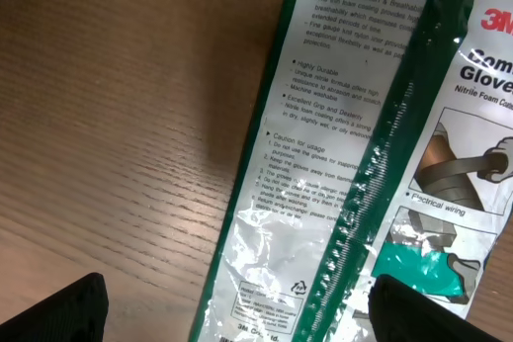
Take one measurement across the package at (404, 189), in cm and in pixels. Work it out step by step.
Actual size ≈ 12.7 cm
Opposite edges: (245, 145), (507, 218)
Size in pixels = √((507 - 245)² + (218 - 145)²) = 272 px
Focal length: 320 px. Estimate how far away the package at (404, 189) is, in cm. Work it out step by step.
Distance = focal length · actual size / size in pixels = 320 · 12.7 / 272 = 14.9 cm
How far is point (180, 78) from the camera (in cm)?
15.8
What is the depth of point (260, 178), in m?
0.155
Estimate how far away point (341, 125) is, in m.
0.144
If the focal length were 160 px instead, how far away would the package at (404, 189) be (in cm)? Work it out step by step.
Distance = focal length · actual size / size in pixels = 160 · 12.7 / 272 = 7.5 cm
